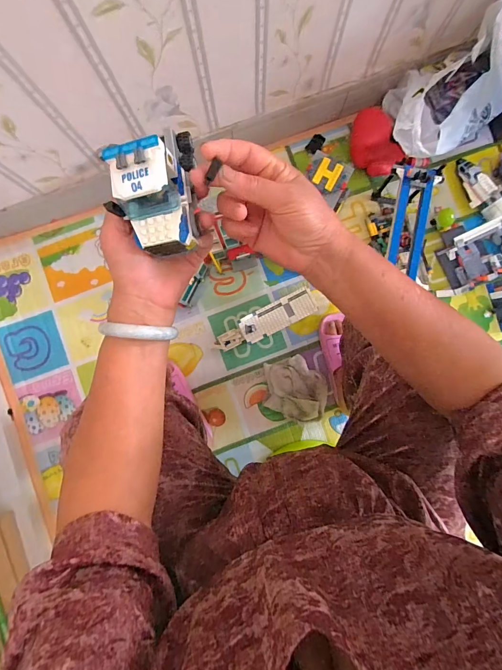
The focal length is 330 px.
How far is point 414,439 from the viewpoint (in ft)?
1.283

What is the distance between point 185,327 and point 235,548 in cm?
56.2

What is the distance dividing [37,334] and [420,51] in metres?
1.134

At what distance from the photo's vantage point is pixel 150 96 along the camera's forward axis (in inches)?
22.96

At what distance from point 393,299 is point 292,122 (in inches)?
27.28

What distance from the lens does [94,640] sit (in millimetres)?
233

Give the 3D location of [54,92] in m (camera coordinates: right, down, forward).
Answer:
(-0.308, -0.383, 0.519)

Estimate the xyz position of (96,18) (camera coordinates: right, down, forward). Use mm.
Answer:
(-206, -424, 434)

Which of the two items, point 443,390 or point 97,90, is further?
point 97,90

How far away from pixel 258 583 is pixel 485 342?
0.916ft

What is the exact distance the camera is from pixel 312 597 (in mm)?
223

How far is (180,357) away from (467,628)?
2.401 ft

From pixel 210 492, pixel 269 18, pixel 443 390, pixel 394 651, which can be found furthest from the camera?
pixel 269 18

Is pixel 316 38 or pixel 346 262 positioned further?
pixel 316 38

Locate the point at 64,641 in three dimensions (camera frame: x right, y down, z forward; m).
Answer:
(-0.124, 0.205, 0.235)

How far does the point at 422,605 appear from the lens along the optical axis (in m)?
0.212

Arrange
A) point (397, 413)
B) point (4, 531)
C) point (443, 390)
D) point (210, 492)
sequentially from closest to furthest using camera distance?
point (443, 390) < point (397, 413) < point (210, 492) < point (4, 531)

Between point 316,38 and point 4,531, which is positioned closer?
point 316,38

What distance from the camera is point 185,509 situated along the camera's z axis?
0.411 metres

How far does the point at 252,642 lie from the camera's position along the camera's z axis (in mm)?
222

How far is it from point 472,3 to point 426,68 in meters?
0.124

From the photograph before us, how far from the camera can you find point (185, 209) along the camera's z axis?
293 mm

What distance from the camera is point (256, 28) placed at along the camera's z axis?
1.726 ft
